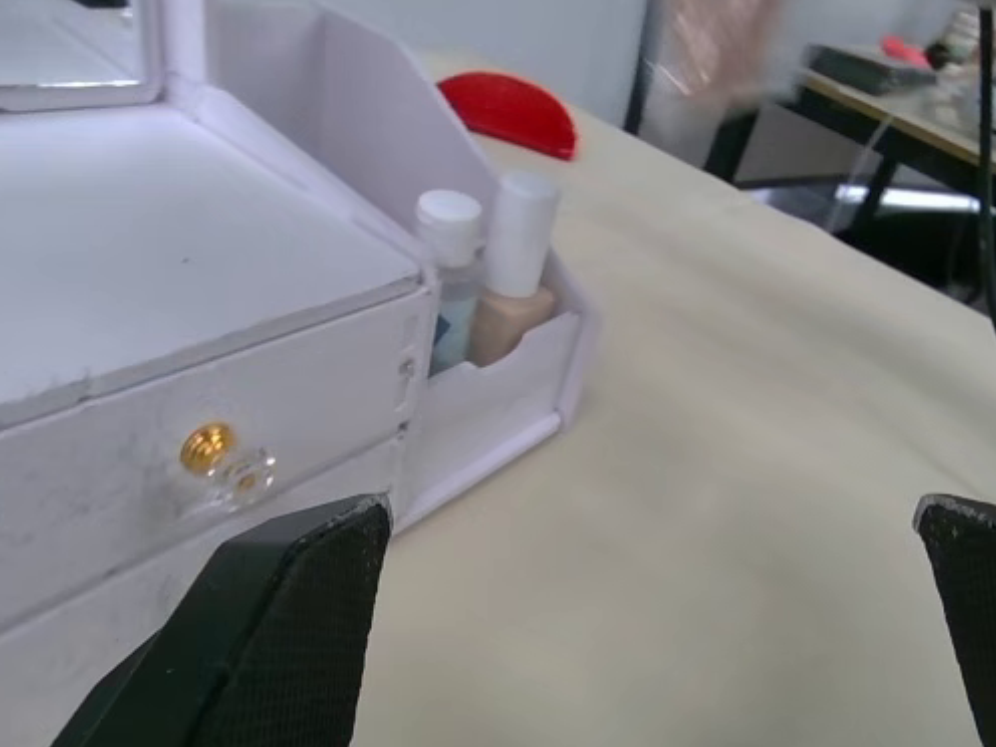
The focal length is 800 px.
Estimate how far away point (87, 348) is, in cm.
16.8
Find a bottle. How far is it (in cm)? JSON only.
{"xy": [513, 306], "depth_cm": 32.2}
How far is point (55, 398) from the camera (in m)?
0.157
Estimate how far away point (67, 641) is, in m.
0.192
